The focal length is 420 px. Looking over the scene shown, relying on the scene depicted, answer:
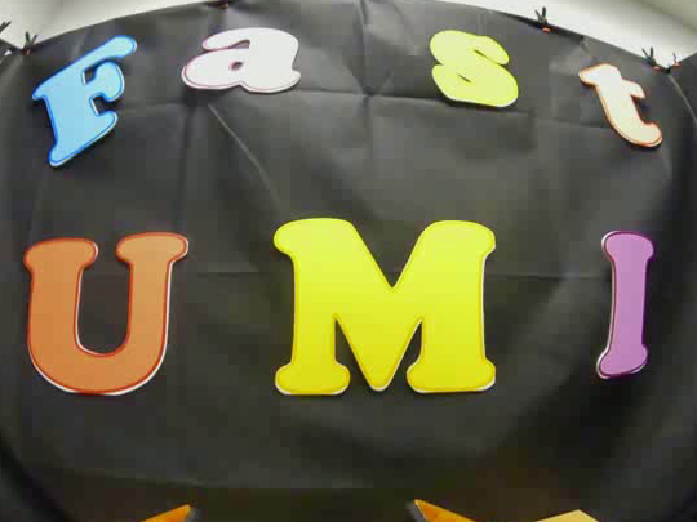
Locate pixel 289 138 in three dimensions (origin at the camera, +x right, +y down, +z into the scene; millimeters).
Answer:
(-92, -239, 667)

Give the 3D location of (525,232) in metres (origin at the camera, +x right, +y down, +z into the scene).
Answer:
(0.302, -0.067, 0.661)

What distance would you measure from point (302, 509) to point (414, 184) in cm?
62.0

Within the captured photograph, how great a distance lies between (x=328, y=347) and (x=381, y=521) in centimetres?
34.2

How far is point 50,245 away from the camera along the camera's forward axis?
58.3cm

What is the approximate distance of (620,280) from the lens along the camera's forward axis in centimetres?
65.3

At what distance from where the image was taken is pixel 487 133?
709 mm

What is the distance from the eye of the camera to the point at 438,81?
73.1 cm

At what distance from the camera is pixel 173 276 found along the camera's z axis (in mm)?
593

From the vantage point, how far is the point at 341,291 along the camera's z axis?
0.612 m

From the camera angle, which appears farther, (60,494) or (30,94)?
(30,94)

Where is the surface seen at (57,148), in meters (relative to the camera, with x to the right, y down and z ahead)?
(-0.539, -0.283, 0.629)

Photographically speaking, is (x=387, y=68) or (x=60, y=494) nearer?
(x=60, y=494)

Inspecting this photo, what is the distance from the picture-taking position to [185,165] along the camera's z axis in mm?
646

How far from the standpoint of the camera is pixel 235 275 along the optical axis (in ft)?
1.983

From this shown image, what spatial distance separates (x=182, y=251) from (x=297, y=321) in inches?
8.62

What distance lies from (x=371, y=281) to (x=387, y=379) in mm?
169

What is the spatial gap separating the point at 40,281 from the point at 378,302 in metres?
0.569

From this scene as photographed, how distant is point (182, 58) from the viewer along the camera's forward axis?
70.4 centimetres

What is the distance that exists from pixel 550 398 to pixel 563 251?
28.7 centimetres
